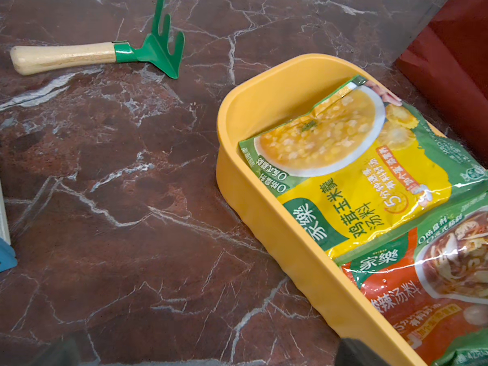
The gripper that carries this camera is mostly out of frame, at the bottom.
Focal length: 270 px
Distance from the jaw tips to the green packet at x=357, y=167 along the approach axis (cm)? Reply in plain English.

About 12cm, forward only.

Is the green packet at x=357, y=167 within 5cm of the gripper's line of approach? Reply YES or NO.

NO

How far must I translate sideways so my jaws align with the small green rake (cm)? Reply in plain English.

15cm to the left to line up with the small green rake.

How far in the gripper's pointing direction does the small green rake lie beyond the fingertips (cm)? Reply in plain English.

Something like 20cm.

